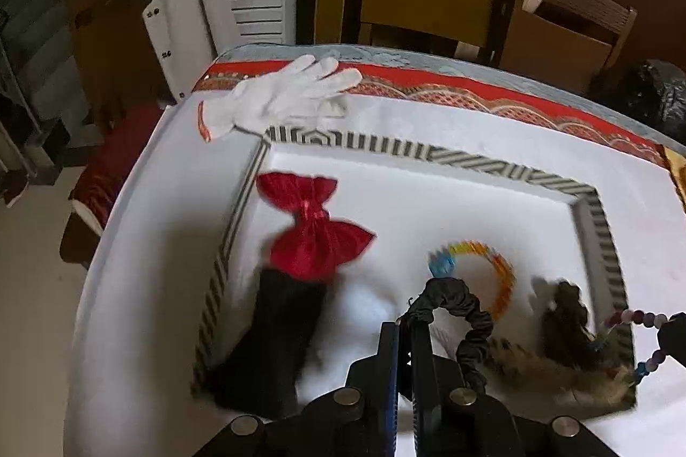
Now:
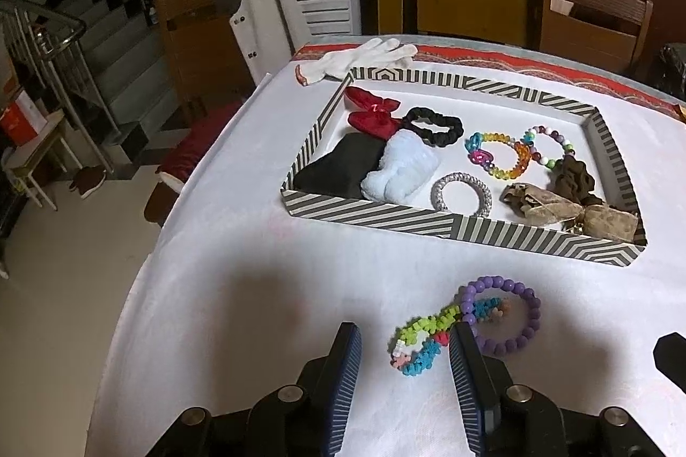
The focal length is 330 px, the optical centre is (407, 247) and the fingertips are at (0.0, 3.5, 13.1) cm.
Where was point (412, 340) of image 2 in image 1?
out of view
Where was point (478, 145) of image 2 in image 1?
[448, 268]
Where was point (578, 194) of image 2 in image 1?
[571, 337]
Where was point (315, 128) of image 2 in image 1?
[218, 268]
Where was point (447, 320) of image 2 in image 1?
out of view
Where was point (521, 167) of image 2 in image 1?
[502, 300]
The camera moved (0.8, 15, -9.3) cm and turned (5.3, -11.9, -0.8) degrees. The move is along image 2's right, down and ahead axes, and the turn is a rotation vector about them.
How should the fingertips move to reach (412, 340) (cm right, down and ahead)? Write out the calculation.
In image 1: out of view, so can't triangulate
Depth by eye ~ 22.6 cm
Right of the camera ~ 0.4 cm
Down from the camera ~ 6.6 cm
From the fingertips = (right, down, depth) - fingertips = (0.4, 6.6, 22.6) - (0.0, 3.5, 13.1) = (0.4, 3.1, 9.5) cm
Between the fingers? no
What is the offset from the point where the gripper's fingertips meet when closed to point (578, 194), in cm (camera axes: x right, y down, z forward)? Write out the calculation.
In image 1: (571, 337)
Lens distortion: too large to triangulate
Depth by eye ~ 29.3 cm
Right of the camera ~ 17.0 cm
Down from the camera ~ -5.2 cm
From the fingertips = (right, down, depth) - fingertips = (17.0, -5.2, 29.3) - (0.0, 3.5, 13.1) = (17.0, -8.7, 16.2) cm
Between the fingers? no
